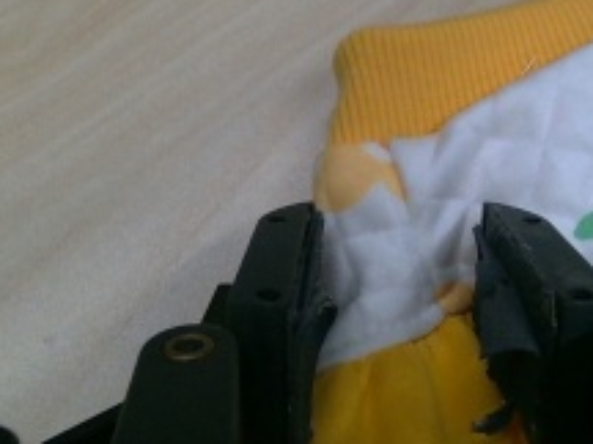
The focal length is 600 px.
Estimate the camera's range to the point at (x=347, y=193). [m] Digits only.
0.094
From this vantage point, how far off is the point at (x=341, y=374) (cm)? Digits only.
8.2
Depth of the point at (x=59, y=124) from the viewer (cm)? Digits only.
13.1
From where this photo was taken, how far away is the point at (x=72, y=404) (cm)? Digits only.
11.2
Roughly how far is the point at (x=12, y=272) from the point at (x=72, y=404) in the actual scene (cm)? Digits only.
2.9
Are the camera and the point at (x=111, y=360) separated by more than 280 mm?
no
